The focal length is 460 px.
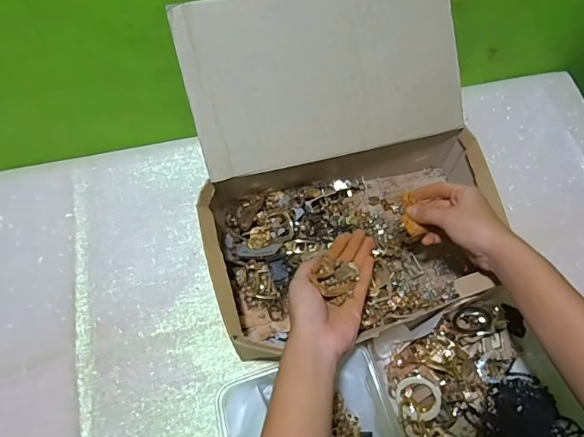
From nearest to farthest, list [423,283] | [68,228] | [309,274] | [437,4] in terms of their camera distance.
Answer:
[309,274] → [437,4] → [423,283] → [68,228]

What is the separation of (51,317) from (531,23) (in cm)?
74.6

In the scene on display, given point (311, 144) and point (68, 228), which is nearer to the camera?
point (311, 144)

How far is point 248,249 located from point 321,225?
0.314 ft

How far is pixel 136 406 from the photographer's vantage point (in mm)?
538

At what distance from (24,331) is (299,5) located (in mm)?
492

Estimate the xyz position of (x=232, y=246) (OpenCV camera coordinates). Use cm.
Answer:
(-7.2, 3.5, 59.2)

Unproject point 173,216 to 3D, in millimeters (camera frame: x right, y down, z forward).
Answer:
(-154, -3, 632)

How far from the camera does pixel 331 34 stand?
51.4 cm

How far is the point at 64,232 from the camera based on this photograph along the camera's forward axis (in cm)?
64.0

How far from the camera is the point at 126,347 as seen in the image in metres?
0.569

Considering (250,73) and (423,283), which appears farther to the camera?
(423,283)

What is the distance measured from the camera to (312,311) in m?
0.425

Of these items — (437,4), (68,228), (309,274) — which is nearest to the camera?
(309,274)

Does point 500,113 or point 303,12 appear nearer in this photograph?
point 303,12

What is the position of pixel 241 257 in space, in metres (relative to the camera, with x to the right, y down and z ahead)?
(-0.060, 0.047, 0.577)

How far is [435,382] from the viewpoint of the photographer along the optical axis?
1.591 feet

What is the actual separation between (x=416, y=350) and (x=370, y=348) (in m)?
0.056

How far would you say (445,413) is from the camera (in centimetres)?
49.3

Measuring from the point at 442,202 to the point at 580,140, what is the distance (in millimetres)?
326

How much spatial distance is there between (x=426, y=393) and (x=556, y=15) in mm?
560

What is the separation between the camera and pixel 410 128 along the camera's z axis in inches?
21.48

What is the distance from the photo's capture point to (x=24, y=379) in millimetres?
559
